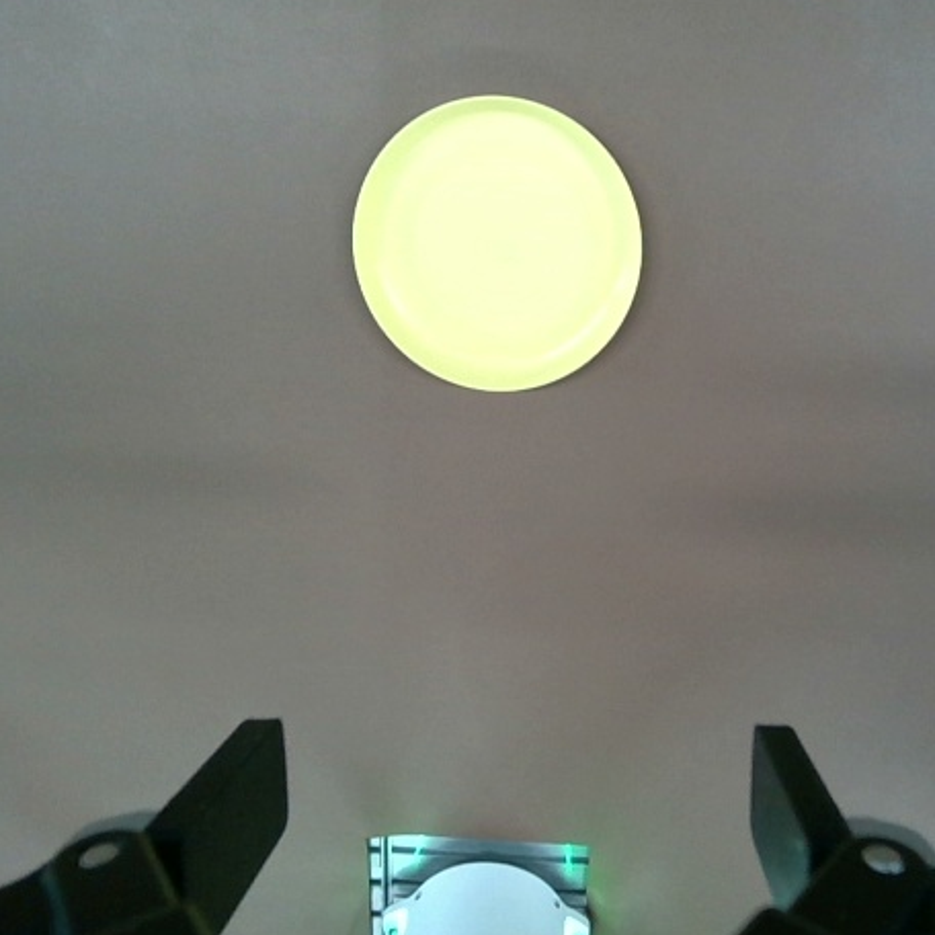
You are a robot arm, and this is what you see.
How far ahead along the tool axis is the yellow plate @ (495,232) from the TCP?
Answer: The forward distance from the fingertips along the approach axis to the yellow plate is 0.375 m.
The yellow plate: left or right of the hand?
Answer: The lateral correction needed for the yellow plate is to the left.
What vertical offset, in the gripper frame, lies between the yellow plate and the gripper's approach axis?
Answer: In the end effector frame, the vertical misalignment between the approach axis and the yellow plate is 0.163 m up.
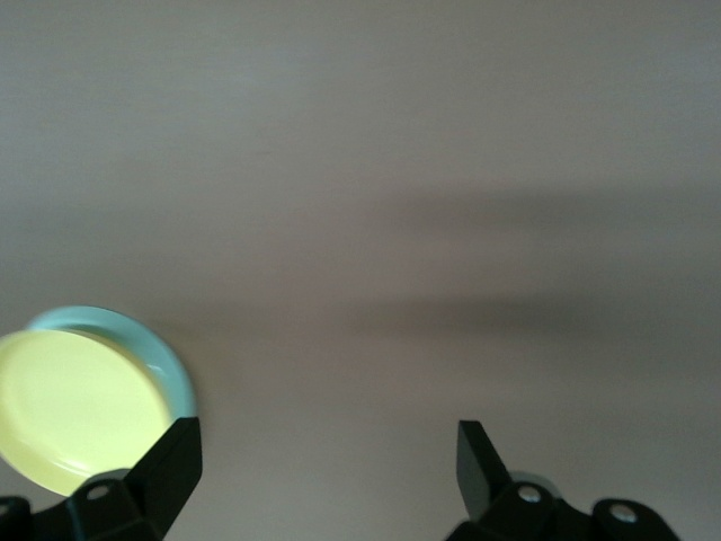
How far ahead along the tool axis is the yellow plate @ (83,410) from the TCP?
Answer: The forward distance from the fingertips along the approach axis to the yellow plate is 0.231 m.
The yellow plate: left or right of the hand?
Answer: The lateral correction needed for the yellow plate is to the left.
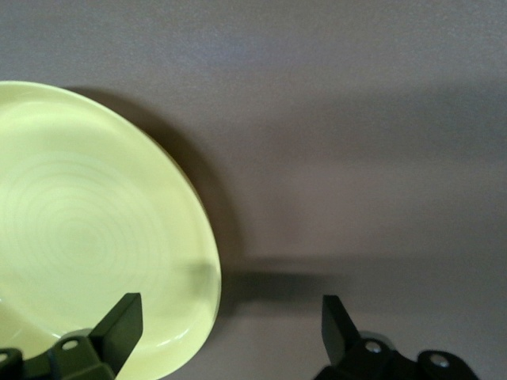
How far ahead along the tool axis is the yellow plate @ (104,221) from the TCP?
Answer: The forward distance from the fingertips along the approach axis to the yellow plate is 0.011 m.
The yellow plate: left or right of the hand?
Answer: The lateral correction needed for the yellow plate is to the left.
